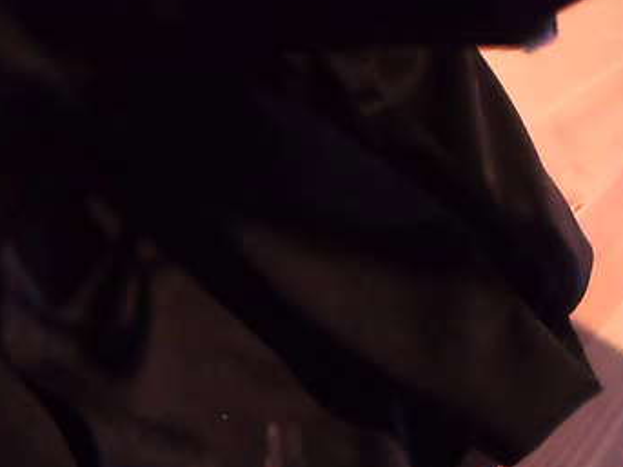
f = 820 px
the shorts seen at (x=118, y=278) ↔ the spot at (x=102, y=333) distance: 0.018 metres
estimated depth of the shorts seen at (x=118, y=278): 0.232 metres
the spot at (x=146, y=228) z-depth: 0.244 metres
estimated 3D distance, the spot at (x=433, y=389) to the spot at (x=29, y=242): 0.142 metres
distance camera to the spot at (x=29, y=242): 0.215 metres
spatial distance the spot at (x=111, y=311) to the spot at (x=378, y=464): 0.101 metres
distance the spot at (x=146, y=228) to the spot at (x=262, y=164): 0.046 metres
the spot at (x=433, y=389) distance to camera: 0.279 metres
